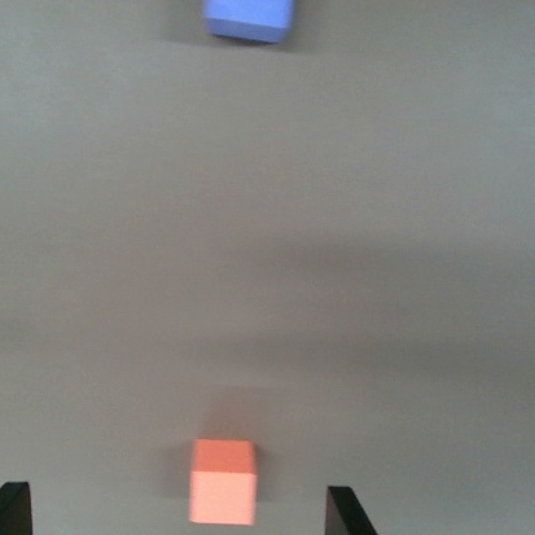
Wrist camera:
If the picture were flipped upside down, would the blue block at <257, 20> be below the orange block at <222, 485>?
Yes.
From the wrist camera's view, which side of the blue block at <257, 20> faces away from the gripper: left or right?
Right.
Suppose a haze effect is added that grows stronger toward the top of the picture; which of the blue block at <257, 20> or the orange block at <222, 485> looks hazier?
The blue block.
